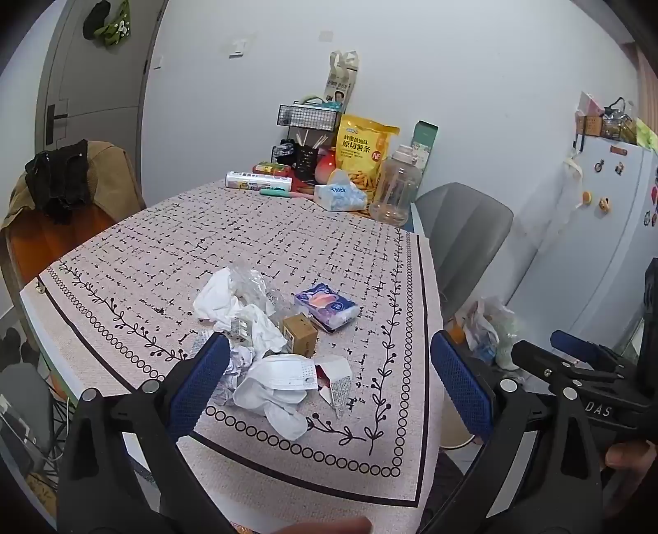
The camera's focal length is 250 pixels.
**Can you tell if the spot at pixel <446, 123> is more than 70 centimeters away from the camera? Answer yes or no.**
Yes

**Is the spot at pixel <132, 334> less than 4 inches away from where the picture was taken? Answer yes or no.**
No

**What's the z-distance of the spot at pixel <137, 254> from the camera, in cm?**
35.6 centimeters

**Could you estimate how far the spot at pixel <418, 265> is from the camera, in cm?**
53.3 centimeters

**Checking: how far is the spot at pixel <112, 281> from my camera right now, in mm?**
285 millimeters

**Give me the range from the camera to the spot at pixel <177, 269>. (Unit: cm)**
35.2 centimeters

